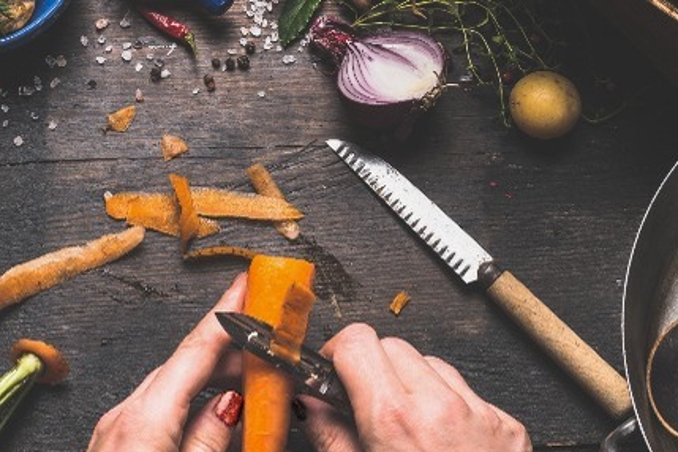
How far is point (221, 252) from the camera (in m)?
0.787
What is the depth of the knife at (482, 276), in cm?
77.2
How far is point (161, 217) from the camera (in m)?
0.795
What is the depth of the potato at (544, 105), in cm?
77.0
